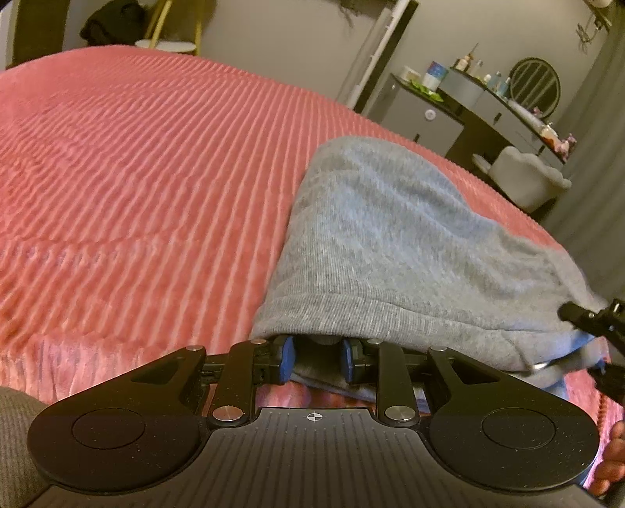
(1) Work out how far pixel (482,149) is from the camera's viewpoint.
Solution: 133.4 centimetres
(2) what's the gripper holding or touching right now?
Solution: the edge of the grey fabric
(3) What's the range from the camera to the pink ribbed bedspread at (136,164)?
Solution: 22.7 centimetres
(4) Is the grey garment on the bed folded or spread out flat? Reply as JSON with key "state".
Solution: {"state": "folded"}
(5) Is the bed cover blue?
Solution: No, it's pink.
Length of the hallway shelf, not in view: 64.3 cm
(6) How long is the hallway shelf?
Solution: 64.3 cm
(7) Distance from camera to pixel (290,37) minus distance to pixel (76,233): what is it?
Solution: 121.7 centimetres
